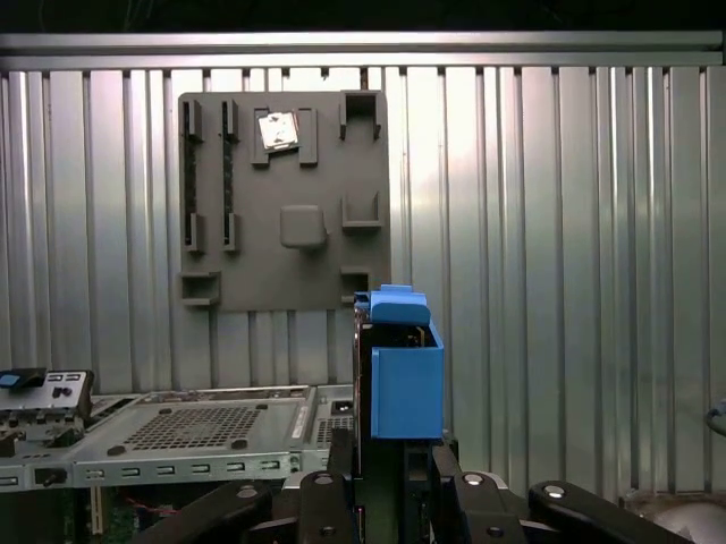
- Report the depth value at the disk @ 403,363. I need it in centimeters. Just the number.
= 12.0
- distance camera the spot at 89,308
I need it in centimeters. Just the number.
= 44.9
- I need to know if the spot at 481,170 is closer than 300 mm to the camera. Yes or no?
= no
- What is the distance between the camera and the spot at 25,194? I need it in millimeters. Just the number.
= 443
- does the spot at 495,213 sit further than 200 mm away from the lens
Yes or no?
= yes
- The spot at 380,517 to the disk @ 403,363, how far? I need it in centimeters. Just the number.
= 4.6
